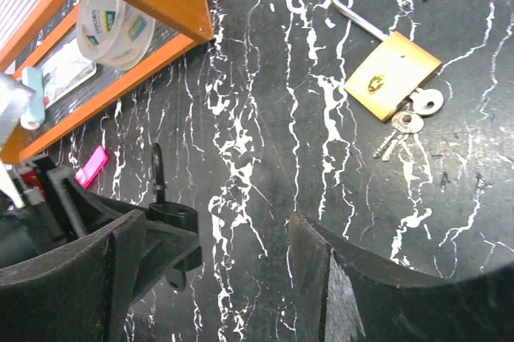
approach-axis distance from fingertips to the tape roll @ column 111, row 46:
11.5 inches
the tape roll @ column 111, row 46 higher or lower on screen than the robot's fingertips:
higher
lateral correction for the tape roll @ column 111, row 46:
left
